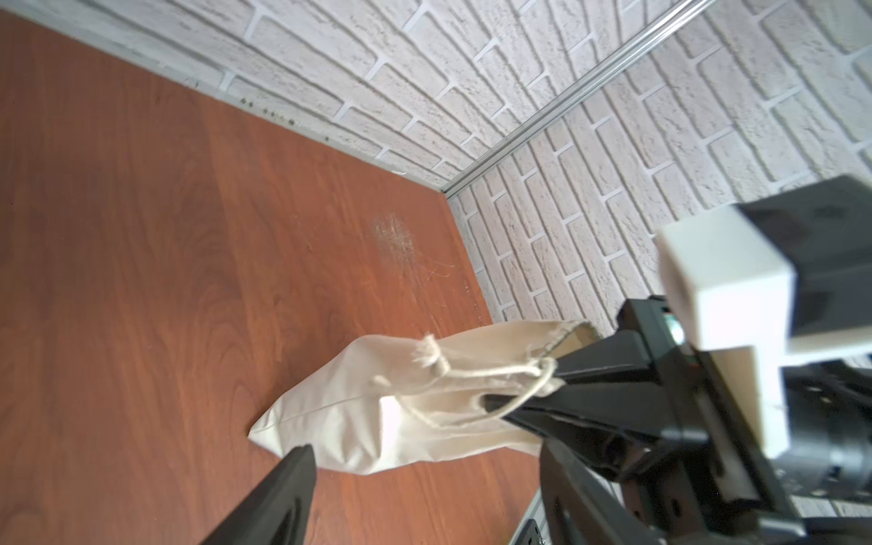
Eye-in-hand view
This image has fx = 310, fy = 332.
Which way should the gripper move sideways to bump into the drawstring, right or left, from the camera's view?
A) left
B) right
B
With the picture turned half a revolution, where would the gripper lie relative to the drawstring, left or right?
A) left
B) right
B
